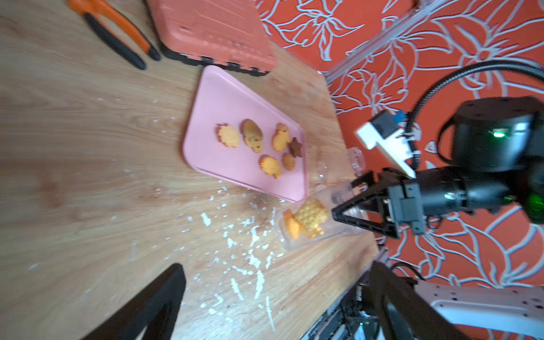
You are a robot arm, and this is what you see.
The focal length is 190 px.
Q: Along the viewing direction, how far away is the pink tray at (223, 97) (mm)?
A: 393 mm
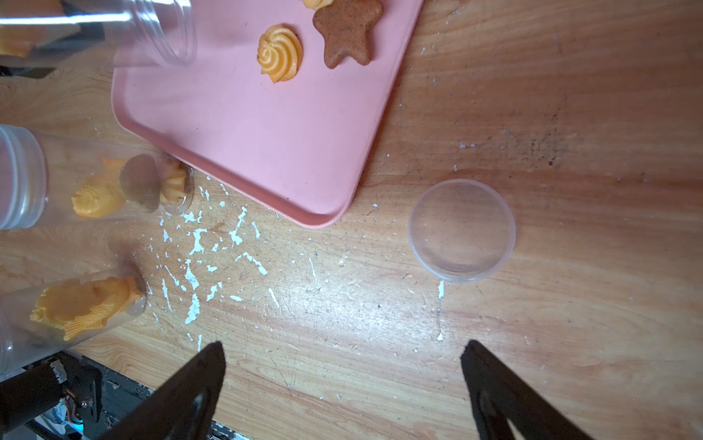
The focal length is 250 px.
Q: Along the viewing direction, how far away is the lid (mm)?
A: 169 mm
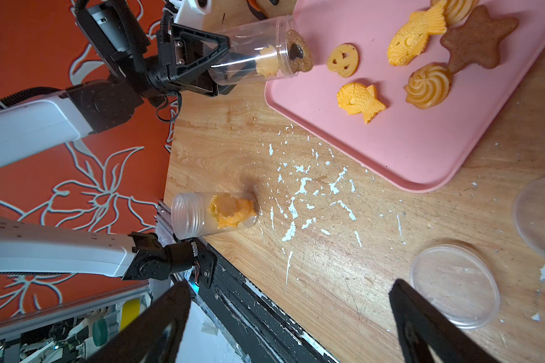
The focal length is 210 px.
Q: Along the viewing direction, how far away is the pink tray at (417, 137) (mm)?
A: 221 mm
